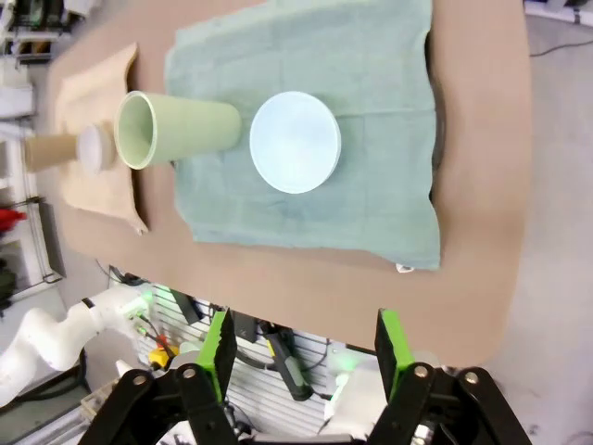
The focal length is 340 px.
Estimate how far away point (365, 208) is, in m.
0.396
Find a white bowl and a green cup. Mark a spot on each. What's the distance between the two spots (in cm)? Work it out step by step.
White bowl: pixel (295, 139), depth: about 38.0 cm
Green cup: pixel (159, 127), depth: about 32.0 cm
Offset across the image: about 14.0 cm
Depth offset = 38.0 - 32.0 = 6.0 cm
Straight-line distance = sqrt(offset across the image^2 + depth offset^2) = sqrt(14.0^2 + 6.0^2) = 15.2 cm
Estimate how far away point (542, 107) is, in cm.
91.2
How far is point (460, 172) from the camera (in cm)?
33.9
